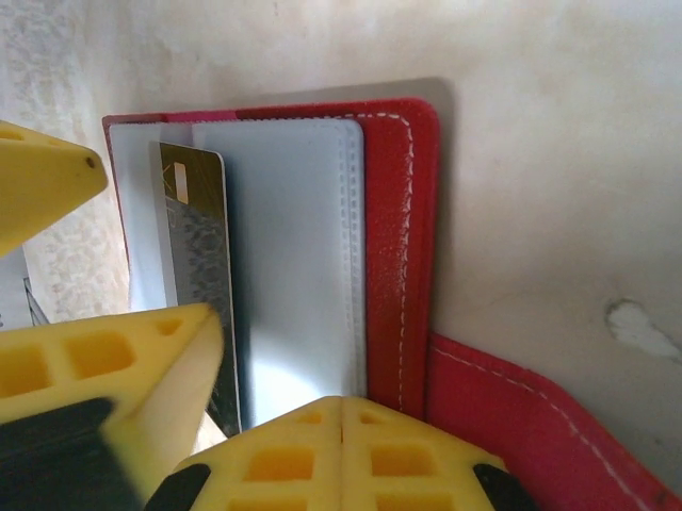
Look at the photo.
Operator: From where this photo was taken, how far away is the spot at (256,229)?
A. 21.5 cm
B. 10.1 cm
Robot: B.
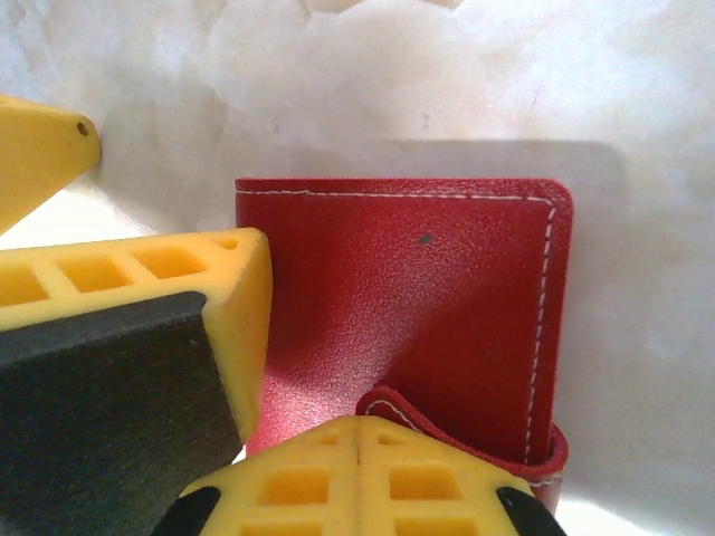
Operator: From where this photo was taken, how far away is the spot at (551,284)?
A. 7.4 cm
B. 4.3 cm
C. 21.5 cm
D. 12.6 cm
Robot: A.
